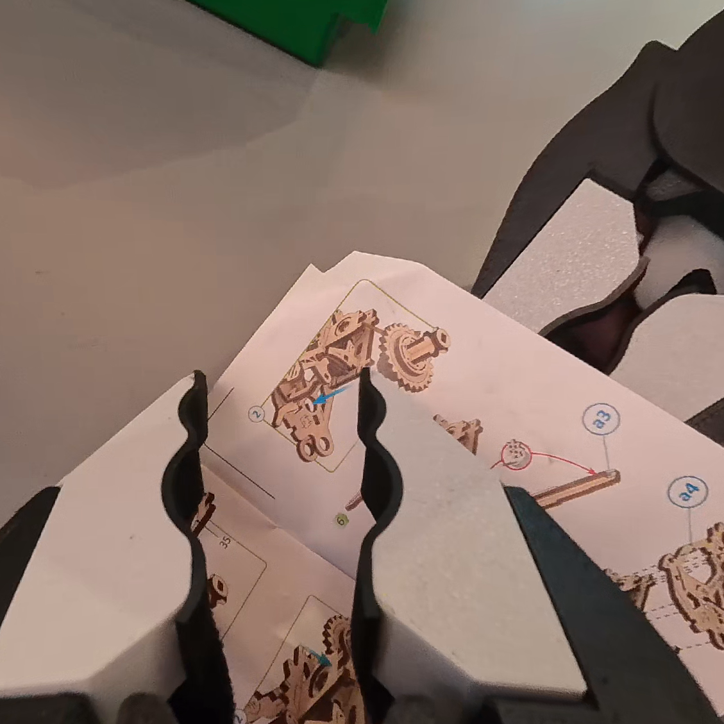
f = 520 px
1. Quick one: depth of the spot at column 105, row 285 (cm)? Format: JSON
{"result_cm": 16.3}
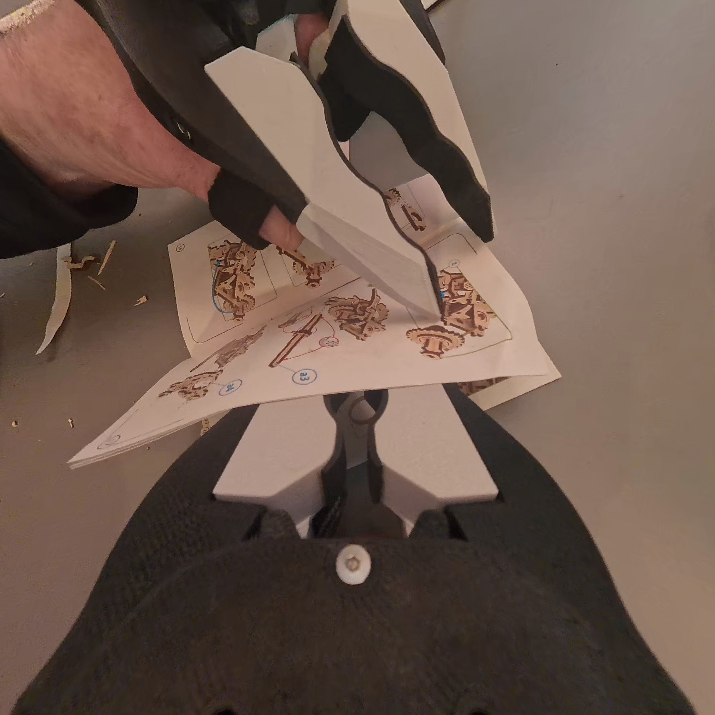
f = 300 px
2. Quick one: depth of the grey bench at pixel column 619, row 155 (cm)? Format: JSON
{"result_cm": 14.5}
